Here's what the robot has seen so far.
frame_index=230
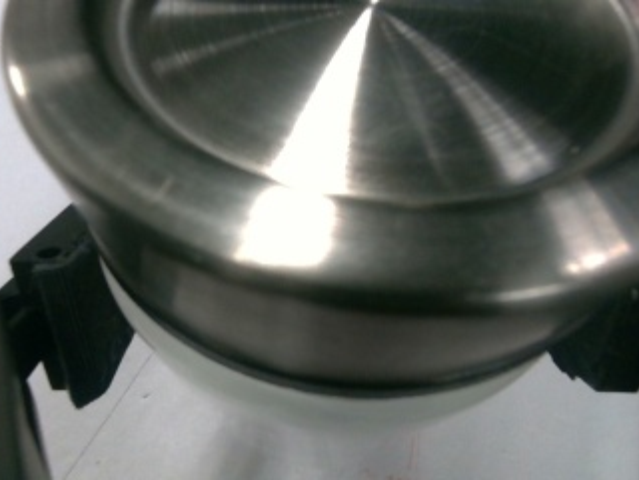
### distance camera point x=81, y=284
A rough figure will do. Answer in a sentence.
Point x=81, y=284 sits about 0.07 metres away.

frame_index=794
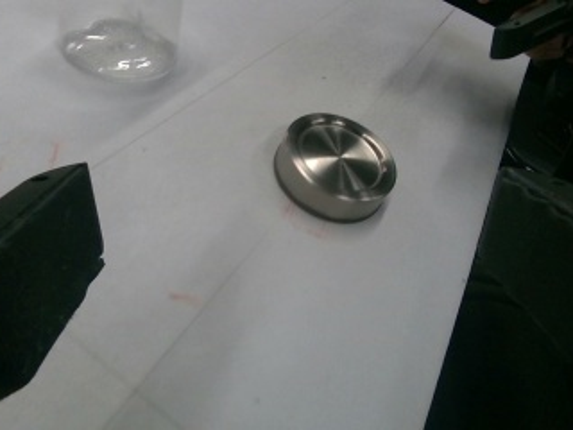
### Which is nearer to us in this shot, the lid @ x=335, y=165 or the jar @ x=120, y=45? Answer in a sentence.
It's the lid.

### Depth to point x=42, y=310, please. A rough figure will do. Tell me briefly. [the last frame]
About 0.07 metres from the camera.

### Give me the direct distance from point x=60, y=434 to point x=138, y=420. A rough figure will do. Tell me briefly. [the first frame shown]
Looks like 0.03 metres.

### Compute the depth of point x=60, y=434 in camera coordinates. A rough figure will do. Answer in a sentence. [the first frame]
It's about 0.16 metres away.

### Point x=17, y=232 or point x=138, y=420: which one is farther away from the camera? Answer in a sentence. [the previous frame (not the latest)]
Point x=17, y=232 is deeper.

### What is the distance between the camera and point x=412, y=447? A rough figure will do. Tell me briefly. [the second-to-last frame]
About 0.18 metres.

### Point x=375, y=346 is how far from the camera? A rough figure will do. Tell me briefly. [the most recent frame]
Somewhere near 0.19 metres.

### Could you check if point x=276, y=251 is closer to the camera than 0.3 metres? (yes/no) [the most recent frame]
Yes

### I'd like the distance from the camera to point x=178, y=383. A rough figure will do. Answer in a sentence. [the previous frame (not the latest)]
Its depth is about 0.18 metres.

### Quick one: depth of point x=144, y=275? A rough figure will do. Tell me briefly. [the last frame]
Looks like 0.17 metres.

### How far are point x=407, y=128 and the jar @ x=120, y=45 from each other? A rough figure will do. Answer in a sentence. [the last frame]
That's roughly 0.22 metres.

